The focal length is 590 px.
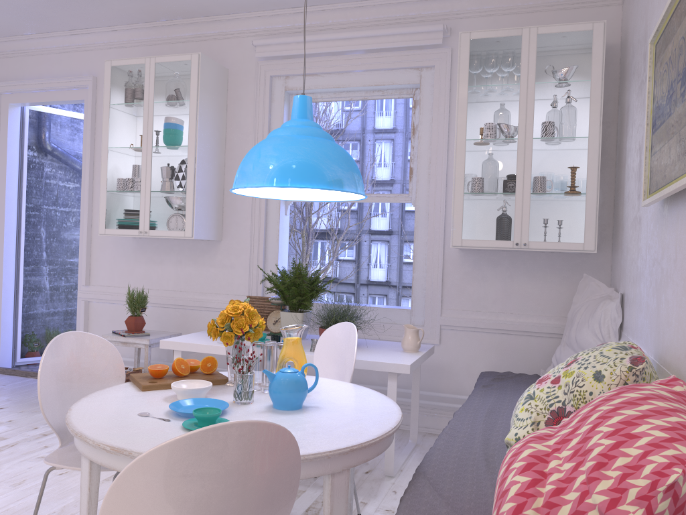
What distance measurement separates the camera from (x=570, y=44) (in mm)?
3398

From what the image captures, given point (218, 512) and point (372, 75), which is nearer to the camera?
point (218, 512)

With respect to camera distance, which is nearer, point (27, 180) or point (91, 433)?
point (91, 433)

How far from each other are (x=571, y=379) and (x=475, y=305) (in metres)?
2.05

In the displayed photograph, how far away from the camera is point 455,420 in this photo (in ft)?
8.37

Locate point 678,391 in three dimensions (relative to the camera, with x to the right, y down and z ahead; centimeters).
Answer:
(81, 32, 143)

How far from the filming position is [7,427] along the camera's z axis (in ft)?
12.3

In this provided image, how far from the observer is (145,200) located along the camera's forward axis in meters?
4.30

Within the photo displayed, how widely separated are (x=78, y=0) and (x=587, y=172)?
12.1 ft

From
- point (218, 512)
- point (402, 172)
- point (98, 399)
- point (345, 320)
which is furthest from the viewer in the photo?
point (402, 172)

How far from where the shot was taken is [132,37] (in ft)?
15.8

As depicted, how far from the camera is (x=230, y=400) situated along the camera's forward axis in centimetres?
215

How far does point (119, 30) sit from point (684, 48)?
4364 millimetres

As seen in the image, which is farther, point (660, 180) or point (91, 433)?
point (660, 180)

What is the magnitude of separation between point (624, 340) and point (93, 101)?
431 centimetres

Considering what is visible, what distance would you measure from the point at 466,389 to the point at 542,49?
2.17 meters

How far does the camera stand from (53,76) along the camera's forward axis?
5069 mm

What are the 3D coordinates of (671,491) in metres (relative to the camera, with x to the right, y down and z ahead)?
(0.62, 0.44, 1.11)

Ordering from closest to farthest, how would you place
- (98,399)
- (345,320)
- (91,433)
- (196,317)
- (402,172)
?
1. (91,433)
2. (98,399)
3. (345,320)
4. (402,172)
5. (196,317)

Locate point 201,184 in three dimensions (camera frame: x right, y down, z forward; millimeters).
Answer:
(-1010, -520, 4253)

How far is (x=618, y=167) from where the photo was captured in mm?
3585

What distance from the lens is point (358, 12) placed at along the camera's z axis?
419cm

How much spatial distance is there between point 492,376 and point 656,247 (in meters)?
1.41
